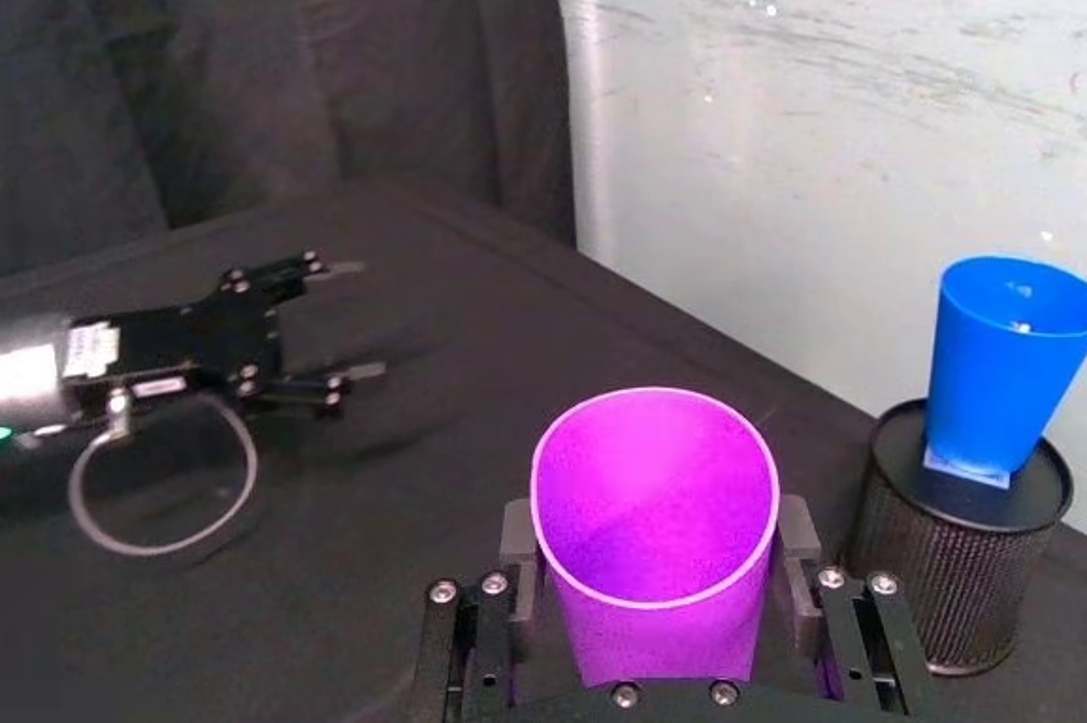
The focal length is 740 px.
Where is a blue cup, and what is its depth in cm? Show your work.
Location: (1057, 317)
Edges: (1004, 474), (1029, 263)
Size in pixels = sqrt((1029 - 1004)**2 + (474 - 263)**2) = 212 px
True size ~ 9.3 cm
Distance from the camera = focal length * true size / size in pixels = 740 * 9.3 / 212 = 32.5 cm
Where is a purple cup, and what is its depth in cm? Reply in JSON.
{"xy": [654, 481], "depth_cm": 17.3}
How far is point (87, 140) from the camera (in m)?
0.689
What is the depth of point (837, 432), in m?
0.485
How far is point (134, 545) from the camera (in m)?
0.416
